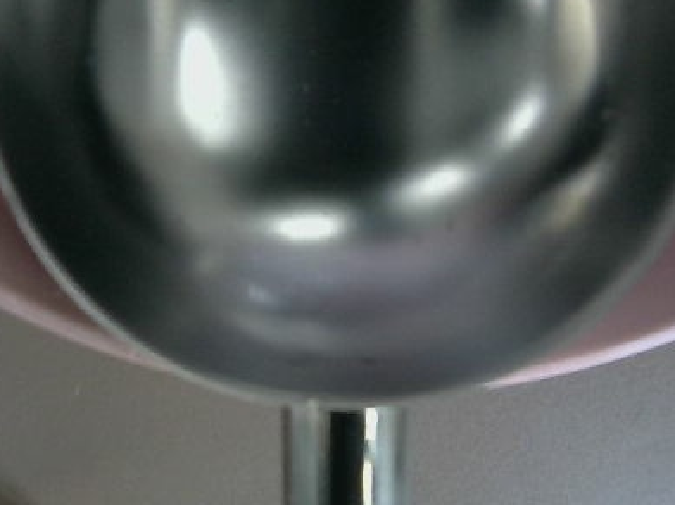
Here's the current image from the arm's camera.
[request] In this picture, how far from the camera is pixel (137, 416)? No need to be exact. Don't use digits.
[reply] twenty-two centimetres
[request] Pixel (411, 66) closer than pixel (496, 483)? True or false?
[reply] true
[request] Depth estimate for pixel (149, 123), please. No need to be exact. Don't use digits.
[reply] ten centimetres
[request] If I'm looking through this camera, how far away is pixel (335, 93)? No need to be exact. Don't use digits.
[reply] ten centimetres
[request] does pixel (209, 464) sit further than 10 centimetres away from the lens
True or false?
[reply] true
